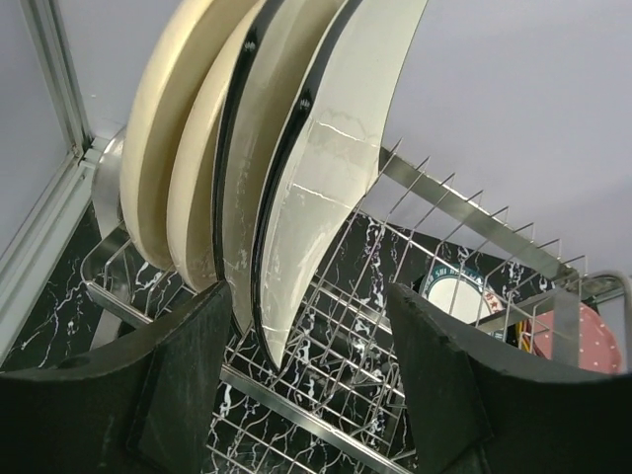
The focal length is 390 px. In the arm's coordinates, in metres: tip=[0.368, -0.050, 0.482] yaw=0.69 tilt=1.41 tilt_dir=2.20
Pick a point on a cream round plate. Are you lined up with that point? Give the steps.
Cream round plate: pixel (192, 178)
Spot straight below the gripper: (262, 347)
Offset right in the image: about -0.053 m
Offset up in the image: about 0.046 m
Image right, in the arm's axes = (cos(yaw), sin(yaw)) = (cos(0.69), sin(0.69)) = (0.771, 0.637)
Image up, in the arm's axes = (-sin(yaw), cos(yaw)) = (-0.637, 0.771)
Move = offset right * image right + offset up * image up = -0.053 * (0.771, 0.637) + 0.046 * (-0.637, 0.771) = (-0.070, 0.002) m
Target = tip + move = (0.368, -0.050) + (-0.070, 0.002) = (0.298, -0.048) m
Length of the move = sqrt((-0.070)^2 + 0.002^2) = 0.070 m
Lined up (within 0.02 m)? 0.070 >= 0.02, so no
